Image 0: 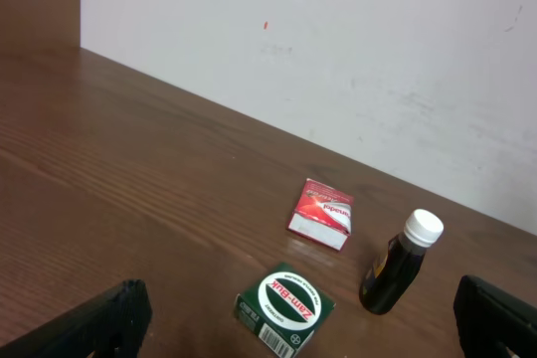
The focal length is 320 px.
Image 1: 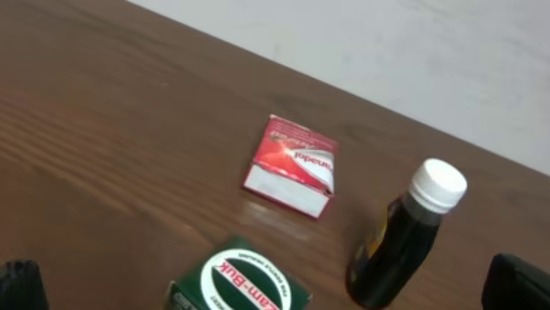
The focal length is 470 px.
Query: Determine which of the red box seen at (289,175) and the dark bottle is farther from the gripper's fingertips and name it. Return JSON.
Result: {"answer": "red box"}
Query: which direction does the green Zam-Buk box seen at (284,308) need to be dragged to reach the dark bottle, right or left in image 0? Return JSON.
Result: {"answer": "right"}
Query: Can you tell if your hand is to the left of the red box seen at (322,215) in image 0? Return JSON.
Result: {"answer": true}
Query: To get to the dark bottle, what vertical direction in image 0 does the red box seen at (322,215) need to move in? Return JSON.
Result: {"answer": "down"}
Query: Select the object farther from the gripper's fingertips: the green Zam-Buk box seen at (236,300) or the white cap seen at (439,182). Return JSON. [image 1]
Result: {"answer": "white cap"}
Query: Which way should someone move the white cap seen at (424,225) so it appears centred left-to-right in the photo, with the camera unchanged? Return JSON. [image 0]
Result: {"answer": "left"}
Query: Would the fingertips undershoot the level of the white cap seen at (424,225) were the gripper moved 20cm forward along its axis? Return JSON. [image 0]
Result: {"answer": false}
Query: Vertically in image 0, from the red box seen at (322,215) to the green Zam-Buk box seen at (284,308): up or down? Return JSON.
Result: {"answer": "down"}
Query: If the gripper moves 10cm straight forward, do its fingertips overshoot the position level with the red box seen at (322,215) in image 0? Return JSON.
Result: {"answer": false}
